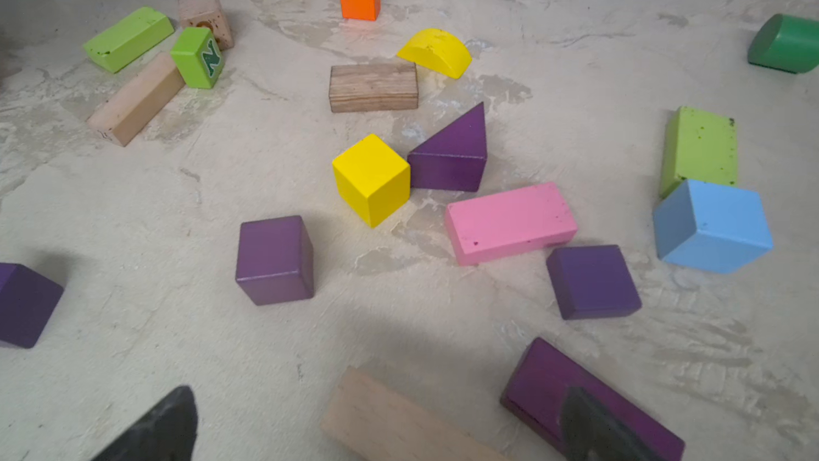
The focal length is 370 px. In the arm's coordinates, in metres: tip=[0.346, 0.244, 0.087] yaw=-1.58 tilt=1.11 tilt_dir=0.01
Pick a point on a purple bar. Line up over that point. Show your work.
Purple bar: at (543, 378)
Spot straight below the gripper: (389, 444)
Offset right in the picture ≈ 0.063 m
Offset up in the picture ≈ 0.022 m
Picture right, in the arm's axes = (cos(yaw), sin(yaw)) = (cos(-1.58), sin(-1.58)) = (-0.009, -1.000)
Picture up, in the arm's axes = (-sin(yaw), cos(yaw)) = (1.000, -0.009)
Move = offset right * picture right + offset up * picture up = 0.063 * (-0.009, -1.000) + 0.022 * (1.000, -0.009) = (0.021, -0.063) m
Target = tip + move = (0.346, 0.244) + (0.021, -0.063) = (0.367, 0.181) m
Length of the move = sqrt(0.021^2 + (-0.063)^2) = 0.066 m
Lined up before the move (within 0.02 m)? 0.066 >= 0.02, so no
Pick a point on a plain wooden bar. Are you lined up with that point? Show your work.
Plain wooden bar: at (424, 449)
Spot straight below the gripper: (389, 444)
Offset right in the picture ≈ 0.013 m
Offset up in the picture ≈ -0.001 m
Picture right, in the arm's axes = (cos(yaw), sin(yaw)) = (cos(-1.58), sin(-1.58)) = (-0.009, -1.000)
Picture up, in the arm's axes = (-sin(yaw), cos(yaw)) = (1.000, -0.009)
Move = offset right * picture right + offset up * picture up = 0.013 * (-0.009, -1.000) + (-0.001) * (1.000, -0.009) = (-0.001, -0.013) m
Target = tip + move = (0.346, 0.244) + (-0.001, -0.013) = (0.345, 0.231) m
Length of the move = sqrt((-0.001)^2 + (-0.013)^2) = 0.013 m
Lined up (within 0.02 m)? 0.013 < 0.02, so yes
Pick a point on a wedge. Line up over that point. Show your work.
Wedge: at (455, 153)
Spot straight below the gripper: (389, 444)
Offset right in the picture ≈ 0.037 m
Offset up in the picture ≈ 0.121 m
Picture right, in the arm's axes = (cos(yaw), sin(yaw)) = (cos(-1.58), sin(-1.58)) = (-0.009, -1.000)
Picture up, in the arm's axes = (-sin(yaw), cos(yaw)) = (1.000, -0.009)
Move = offset right * picture right + offset up * picture up = 0.037 * (-0.009, -1.000) + 0.121 * (1.000, -0.009) = (0.121, -0.038) m
Target = tip + move = (0.346, 0.244) + (0.121, -0.038) = (0.467, 0.206) m
Length of the move = sqrt(0.121^2 + (-0.038)^2) = 0.127 m
Lined up before the move (within 0.02 m)? 0.127 >= 0.02, so no
